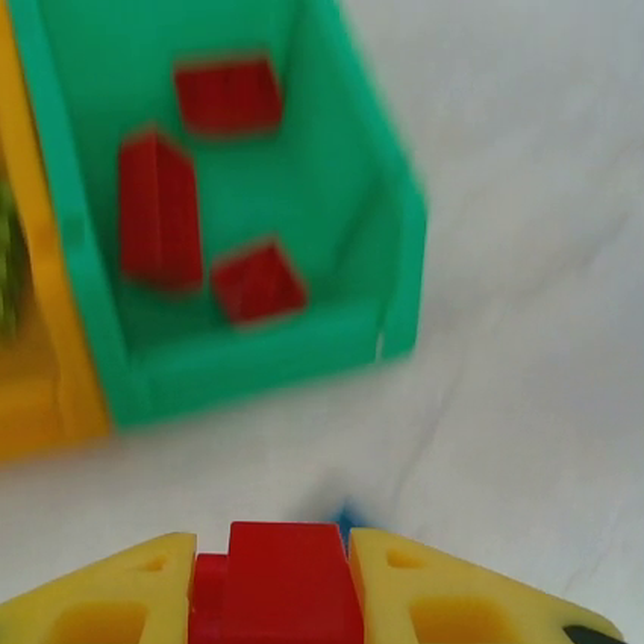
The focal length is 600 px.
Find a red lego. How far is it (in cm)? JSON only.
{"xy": [278, 614], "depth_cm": 6.7}
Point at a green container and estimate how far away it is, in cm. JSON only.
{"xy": [249, 367], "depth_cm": 22.0}
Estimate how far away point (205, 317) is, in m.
0.263
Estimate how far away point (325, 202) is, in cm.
26.7
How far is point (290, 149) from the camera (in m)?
0.288
